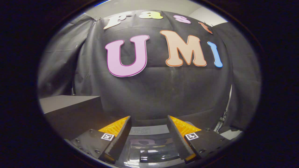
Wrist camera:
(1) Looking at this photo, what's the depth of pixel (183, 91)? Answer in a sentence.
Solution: The distance from the camera to pixel (183, 91) is 16.5 inches.
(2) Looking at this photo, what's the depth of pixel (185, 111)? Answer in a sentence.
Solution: The distance from the camera to pixel (185, 111) is 17.1 inches.
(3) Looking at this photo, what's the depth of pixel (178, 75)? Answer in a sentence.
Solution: The distance from the camera to pixel (178, 75) is 16.1 inches.
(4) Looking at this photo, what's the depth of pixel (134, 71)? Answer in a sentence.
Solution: The distance from the camera to pixel (134, 71) is 15.4 inches.
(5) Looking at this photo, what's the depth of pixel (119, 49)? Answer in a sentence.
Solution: The distance from the camera to pixel (119, 49) is 14.8 inches.
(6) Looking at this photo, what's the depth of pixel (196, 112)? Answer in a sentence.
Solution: The distance from the camera to pixel (196, 112) is 17.4 inches.
